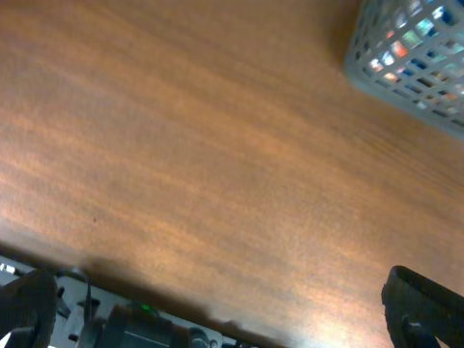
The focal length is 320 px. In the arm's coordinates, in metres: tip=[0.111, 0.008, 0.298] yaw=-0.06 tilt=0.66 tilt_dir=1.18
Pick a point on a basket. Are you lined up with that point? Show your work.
Basket: at (442, 58)
Going straight down, the gripper lands at: (169, 239)
Offset right in the picture ≈ 0.298 m
Offset up in the picture ≈ 0.214 m
Picture right, in the arm's axes = (cos(yaw), sin(yaw)) = (cos(-0.06), sin(-0.06)) = (0.998, -0.060)
Picture up, in the arm's axes = (-sin(yaw), cos(yaw)) = (0.060, 0.998)
Move = offset right × picture right + offset up × picture up = 0.298 × (0.998, -0.060) + 0.214 × (0.060, 0.998) = (0.310, 0.196) m
Target = tip + move = (0.111, 0.008) + (0.310, 0.196) = (0.421, 0.204) m
Distance to move = √(0.310² + 0.196²) = 0.367 m
Lined up (within 0.02 m)? 0.367 ≥ 0.02, so no
